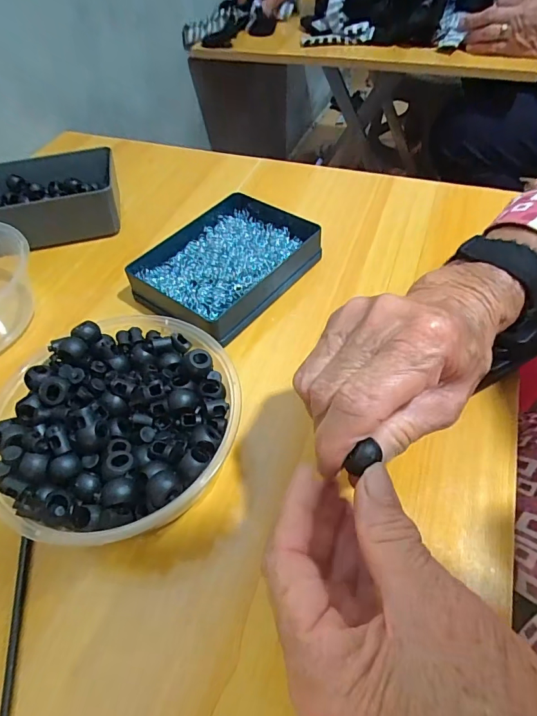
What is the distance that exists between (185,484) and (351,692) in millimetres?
116

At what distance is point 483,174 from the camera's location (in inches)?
31.20

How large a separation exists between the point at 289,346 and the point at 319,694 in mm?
241

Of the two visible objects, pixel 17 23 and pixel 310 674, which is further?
pixel 17 23

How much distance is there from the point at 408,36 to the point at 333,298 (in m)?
0.672

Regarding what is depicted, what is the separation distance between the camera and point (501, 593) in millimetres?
225

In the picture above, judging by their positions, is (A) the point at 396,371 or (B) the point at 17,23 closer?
(A) the point at 396,371

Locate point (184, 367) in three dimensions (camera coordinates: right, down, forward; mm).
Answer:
(-53, 6, 268)

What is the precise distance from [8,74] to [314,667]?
689 mm

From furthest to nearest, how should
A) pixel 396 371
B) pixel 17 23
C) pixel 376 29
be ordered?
1. pixel 376 29
2. pixel 17 23
3. pixel 396 371

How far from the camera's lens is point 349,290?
1.241ft

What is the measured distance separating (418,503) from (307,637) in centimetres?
14.2

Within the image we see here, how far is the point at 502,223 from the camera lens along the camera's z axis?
287 millimetres

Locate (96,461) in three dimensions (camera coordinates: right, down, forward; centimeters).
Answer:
(-9.5, 5.8, 23.5)

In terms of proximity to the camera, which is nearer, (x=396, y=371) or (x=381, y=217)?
(x=396, y=371)

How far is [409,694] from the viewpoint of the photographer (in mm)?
122

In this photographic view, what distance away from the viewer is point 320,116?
1611mm

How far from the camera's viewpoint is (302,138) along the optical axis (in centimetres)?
167.9

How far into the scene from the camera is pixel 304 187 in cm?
47.6

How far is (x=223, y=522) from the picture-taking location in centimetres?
25.2

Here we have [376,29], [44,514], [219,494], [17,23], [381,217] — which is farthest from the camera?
[376,29]

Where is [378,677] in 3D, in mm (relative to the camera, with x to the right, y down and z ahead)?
(33, 95, 127)

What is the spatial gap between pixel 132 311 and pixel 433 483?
0.889 feet
